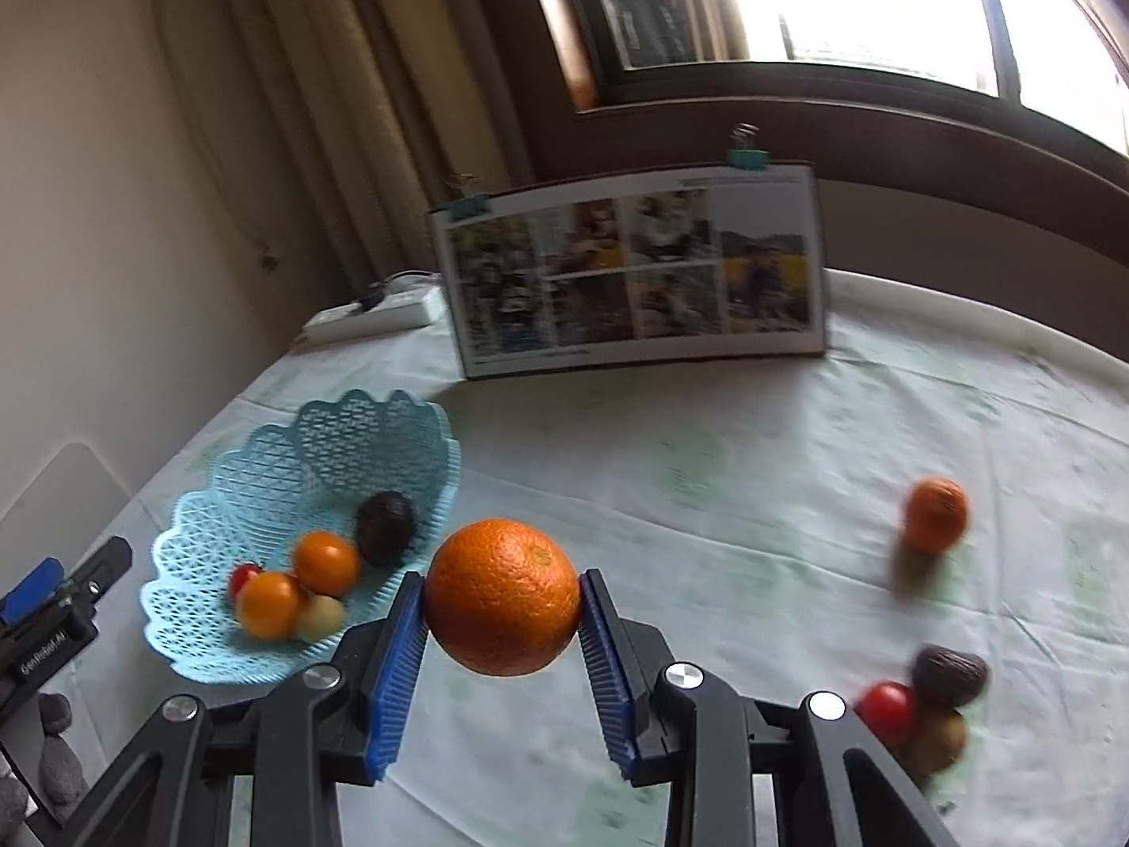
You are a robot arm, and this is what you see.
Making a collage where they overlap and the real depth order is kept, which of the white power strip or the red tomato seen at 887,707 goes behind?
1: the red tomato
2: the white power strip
2
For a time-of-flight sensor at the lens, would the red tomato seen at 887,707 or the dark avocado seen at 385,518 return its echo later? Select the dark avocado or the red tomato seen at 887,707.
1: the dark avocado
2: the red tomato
1
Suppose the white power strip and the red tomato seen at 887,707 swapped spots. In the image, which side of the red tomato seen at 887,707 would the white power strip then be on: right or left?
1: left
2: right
2
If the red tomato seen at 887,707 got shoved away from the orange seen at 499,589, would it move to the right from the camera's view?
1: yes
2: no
1
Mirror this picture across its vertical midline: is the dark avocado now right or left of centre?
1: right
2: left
1
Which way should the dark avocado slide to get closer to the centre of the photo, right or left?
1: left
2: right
2
